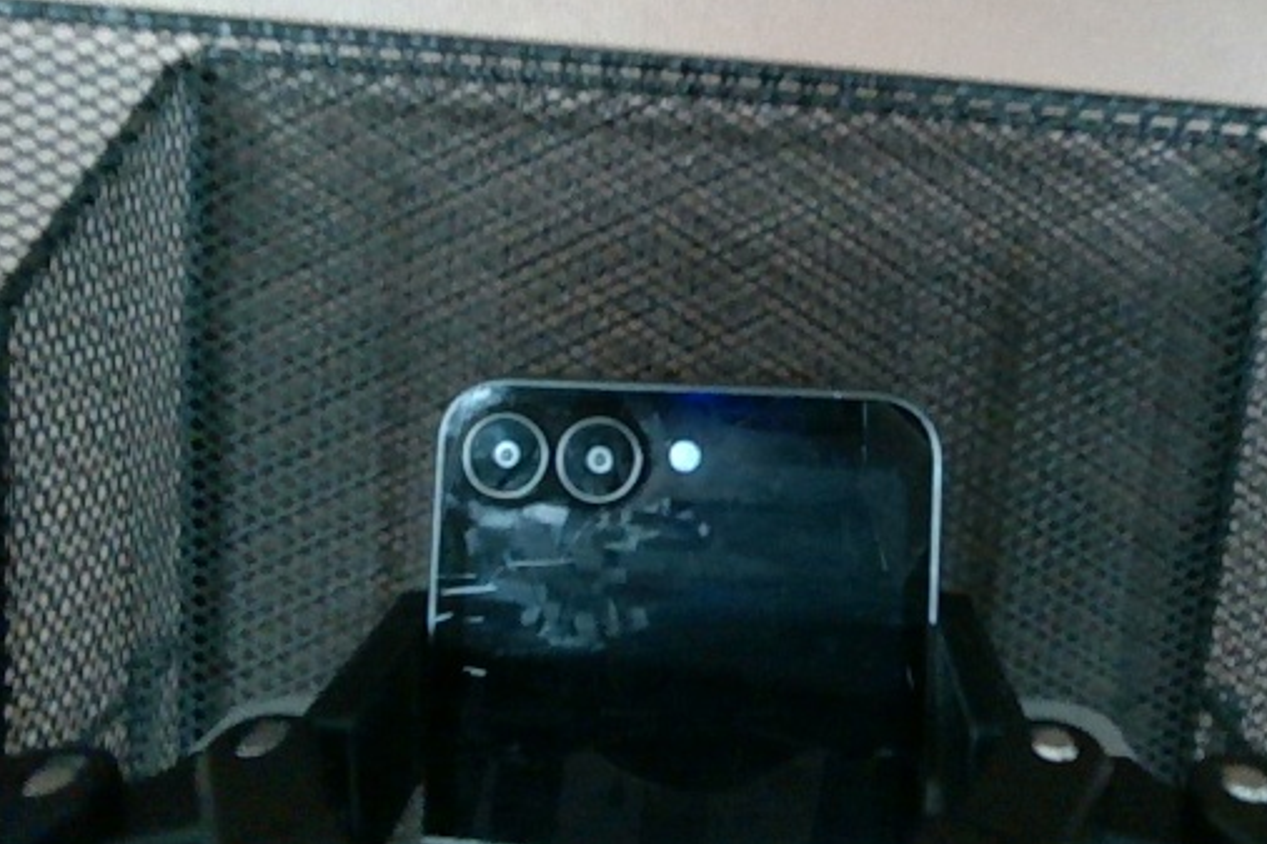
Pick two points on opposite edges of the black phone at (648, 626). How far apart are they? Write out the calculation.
Real span ≈ 7.3 cm
Edge pixels: (428, 619), (928, 637)
Apparent span = sqrt((928 - 428)^2 + (637 - 619)^2) = 500 px
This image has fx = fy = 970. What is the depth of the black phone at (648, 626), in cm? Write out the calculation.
Distance = focal length * real span / apparent span = 970 * 7.3 / 500 = 14.2 cm
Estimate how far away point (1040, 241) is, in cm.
22.2
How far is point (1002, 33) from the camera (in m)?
0.218
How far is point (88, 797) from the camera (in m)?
0.100
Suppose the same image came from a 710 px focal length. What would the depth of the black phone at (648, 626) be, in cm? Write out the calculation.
Distance = focal length * real span / apparent span = 710 * 7.3 / 500 = 10.4 cm
